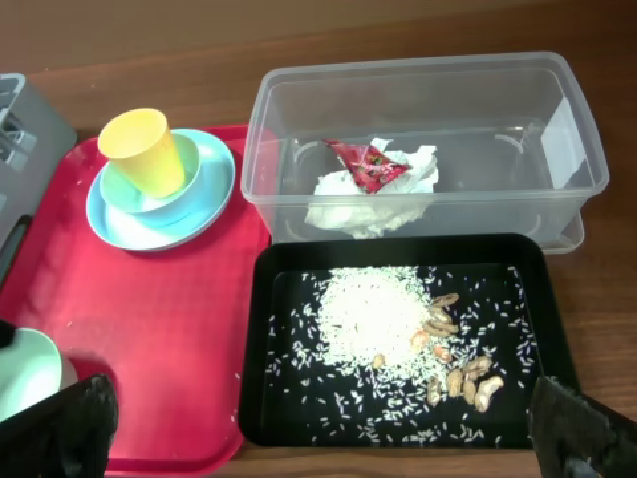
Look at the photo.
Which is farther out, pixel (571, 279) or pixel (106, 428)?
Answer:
The more distant is pixel (571, 279).
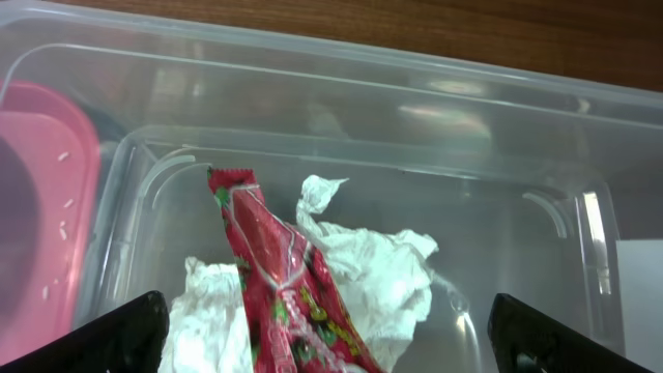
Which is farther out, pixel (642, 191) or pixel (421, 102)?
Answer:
The more distant is pixel (642, 191).
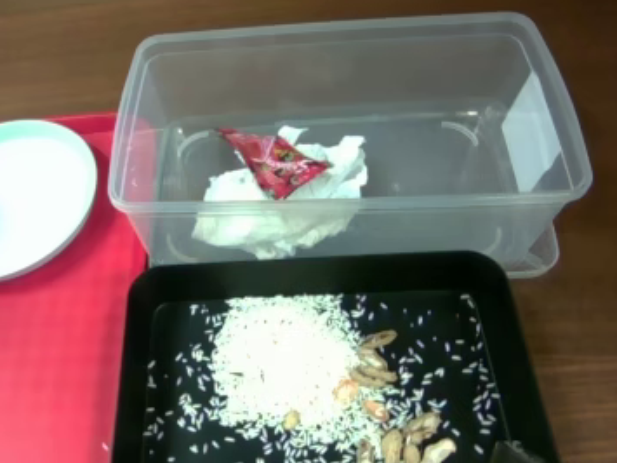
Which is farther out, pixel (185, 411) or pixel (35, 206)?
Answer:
The more distant is pixel (35, 206).
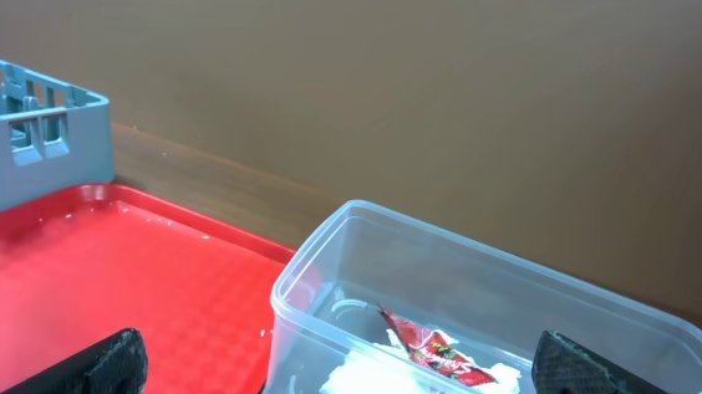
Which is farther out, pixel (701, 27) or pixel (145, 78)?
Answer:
The more distant is pixel (145, 78).
